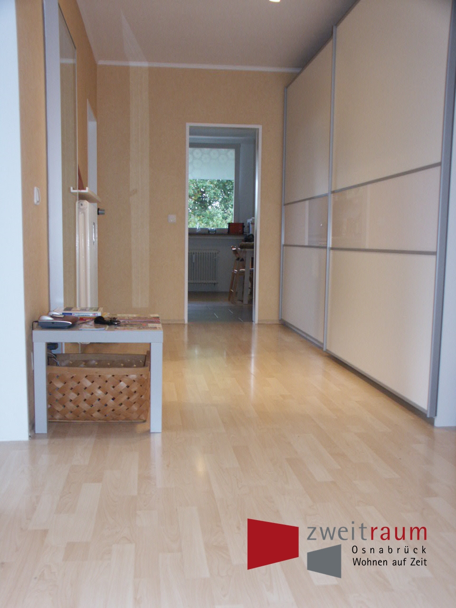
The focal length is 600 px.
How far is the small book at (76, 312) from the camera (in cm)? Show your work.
Edges: (49, 312), (101, 313)
Physical size ≈ 25.6 cm
Size in pixels = sqrt((101 - 49)^2 + (313 - 312)^2) = 52 px
Depth = focal length * physical size / size in pixels = 600 * 25.6 / 52 = 295.4 cm
